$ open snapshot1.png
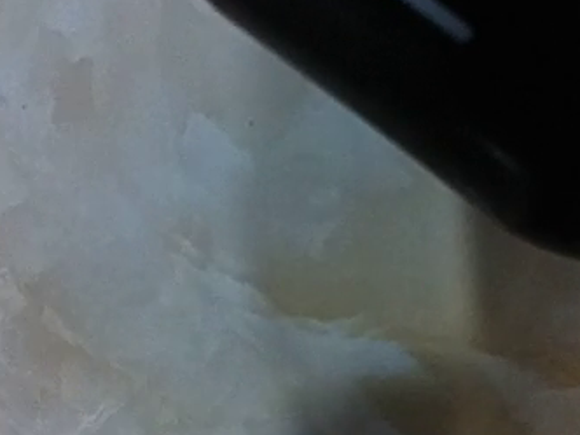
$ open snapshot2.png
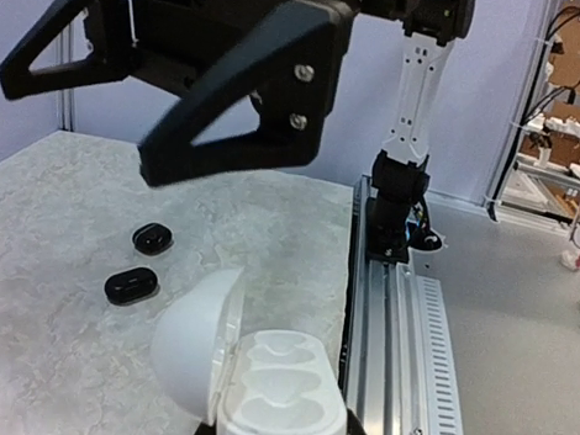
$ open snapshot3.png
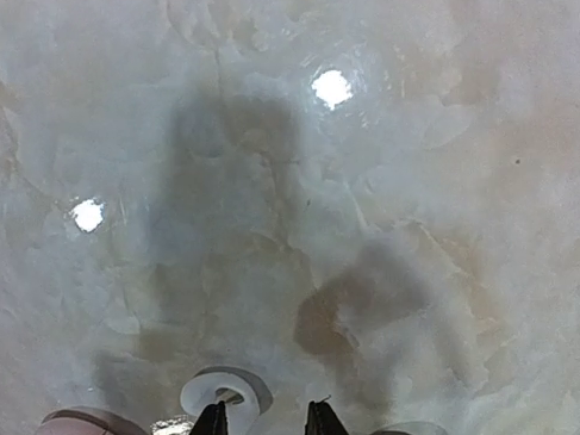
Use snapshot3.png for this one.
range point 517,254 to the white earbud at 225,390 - 0.112 metres
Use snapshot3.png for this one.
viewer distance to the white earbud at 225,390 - 0.134 metres
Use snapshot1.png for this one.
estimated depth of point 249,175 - 0.076 metres
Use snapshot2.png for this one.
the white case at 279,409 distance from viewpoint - 0.066 metres
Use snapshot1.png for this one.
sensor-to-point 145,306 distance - 0.091 metres
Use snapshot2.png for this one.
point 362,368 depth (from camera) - 0.438 metres
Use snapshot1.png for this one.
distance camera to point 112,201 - 0.087 metres
